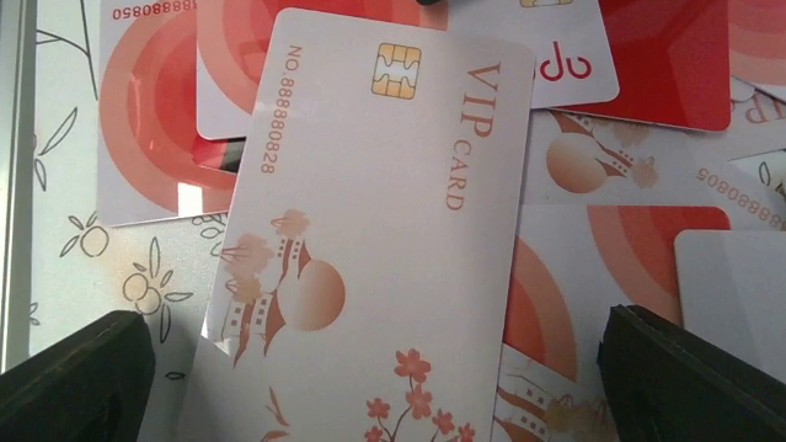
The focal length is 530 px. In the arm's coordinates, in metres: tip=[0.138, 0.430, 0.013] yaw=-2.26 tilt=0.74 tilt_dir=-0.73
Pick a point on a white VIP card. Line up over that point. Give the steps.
White VIP card: pixel (354, 318)
Where the gripper would land: (380, 339)
Error right in the picture ≈ -0.005 m
Error up in the picture ≈ 0.003 m
Picture right, in the arm's axes = (cos(yaw), sin(yaw)) = (cos(-2.26), sin(-2.26)) = (-0.636, -0.772)
Picture up, in the arm's axes = (-sin(yaw), cos(yaw)) = (0.772, -0.636)
Move = error right × picture right + error up × picture up = -0.005 × (-0.636, -0.772) + 0.003 × (0.772, -0.636) = (0.005, 0.002) m
Target = tip + move = (0.138, 0.430) + (0.005, 0.002) = (0.143, 0.432) m
Distance to move = √(0.005² + 0.002²) = 0.005 m
Already lined up (within 0.02 m)? 0.005 < 0.02, so yes
